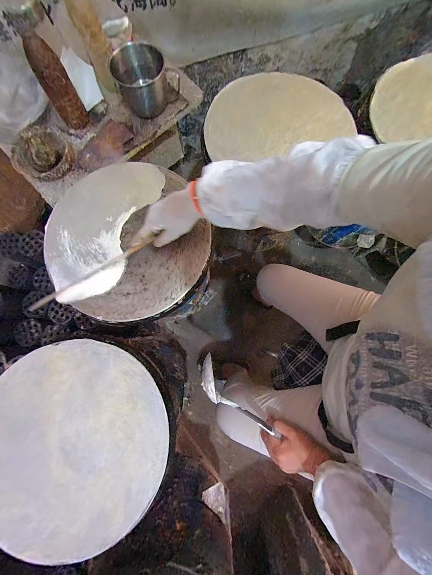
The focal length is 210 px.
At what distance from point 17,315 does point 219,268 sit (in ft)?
2.865

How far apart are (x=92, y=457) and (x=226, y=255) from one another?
3.141ft

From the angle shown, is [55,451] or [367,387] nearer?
[367,387]

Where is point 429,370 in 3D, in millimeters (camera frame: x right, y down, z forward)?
(216, 84, 211)

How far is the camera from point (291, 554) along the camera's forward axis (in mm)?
721

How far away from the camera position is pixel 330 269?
117.0cm

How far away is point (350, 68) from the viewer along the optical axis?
0.952 m

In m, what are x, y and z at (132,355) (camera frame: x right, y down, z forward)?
(-0.175, 0.144, 0.440)

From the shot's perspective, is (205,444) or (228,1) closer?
(228,1)

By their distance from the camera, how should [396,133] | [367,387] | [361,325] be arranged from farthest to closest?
[396,133] → [361,325] → [367,387]

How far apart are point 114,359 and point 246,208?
0.395 m

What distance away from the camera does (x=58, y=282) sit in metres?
0.469

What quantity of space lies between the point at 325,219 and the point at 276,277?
1.071ft

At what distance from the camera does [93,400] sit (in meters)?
0.414

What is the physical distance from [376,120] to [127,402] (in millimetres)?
913

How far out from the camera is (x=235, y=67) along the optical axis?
842mm

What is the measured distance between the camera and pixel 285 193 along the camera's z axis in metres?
0.318

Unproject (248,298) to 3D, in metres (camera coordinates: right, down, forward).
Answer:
(0.178, 0.061, 1.133)

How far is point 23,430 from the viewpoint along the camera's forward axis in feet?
1.307

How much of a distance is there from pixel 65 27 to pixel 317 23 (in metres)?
0.862

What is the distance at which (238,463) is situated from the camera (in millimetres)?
998

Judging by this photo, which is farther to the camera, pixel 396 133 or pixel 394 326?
pixel 396 133

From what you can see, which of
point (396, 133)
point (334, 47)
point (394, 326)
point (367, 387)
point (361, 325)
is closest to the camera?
point (394, 326)
